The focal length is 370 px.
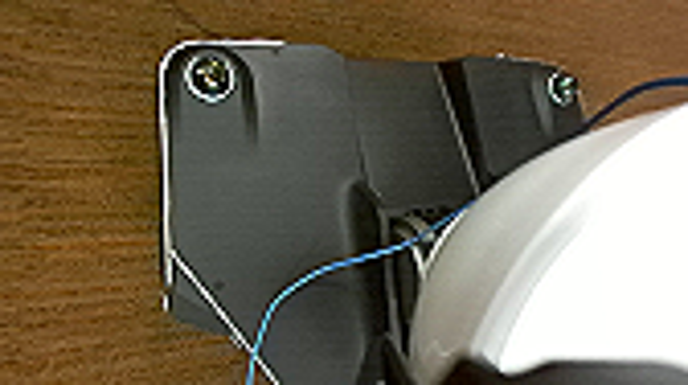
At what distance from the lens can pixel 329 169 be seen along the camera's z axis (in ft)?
1.484

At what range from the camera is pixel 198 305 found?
1.259 feet

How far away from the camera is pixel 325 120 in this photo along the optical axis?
0.469 metres

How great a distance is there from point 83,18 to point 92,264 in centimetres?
35.6

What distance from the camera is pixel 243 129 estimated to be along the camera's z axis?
1.429 feet

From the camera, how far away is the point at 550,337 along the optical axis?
127mm

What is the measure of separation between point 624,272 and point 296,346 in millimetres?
326

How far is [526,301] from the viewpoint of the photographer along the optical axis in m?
0.119

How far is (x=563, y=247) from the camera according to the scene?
0.119 meters

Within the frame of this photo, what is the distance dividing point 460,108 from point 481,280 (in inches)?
19.17

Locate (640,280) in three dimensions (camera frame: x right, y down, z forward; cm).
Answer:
(10.7, 3.2, 13.4)

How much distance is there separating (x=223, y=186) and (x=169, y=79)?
132mm

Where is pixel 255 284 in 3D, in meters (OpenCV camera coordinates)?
(-0.093, 0.098, 0.395)

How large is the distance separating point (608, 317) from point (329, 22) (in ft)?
2.040

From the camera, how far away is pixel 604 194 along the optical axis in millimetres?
124

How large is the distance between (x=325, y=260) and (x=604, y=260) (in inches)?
12.51

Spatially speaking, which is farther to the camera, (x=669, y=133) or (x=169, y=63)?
(x=169, y=63)

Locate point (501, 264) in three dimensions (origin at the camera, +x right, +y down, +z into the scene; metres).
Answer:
(0.054, 0.024, 0.127)

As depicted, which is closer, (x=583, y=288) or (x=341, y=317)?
(x=583, y=288)

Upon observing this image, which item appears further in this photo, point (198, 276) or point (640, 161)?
point (198, 276)

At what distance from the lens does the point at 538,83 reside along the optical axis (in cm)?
60.5
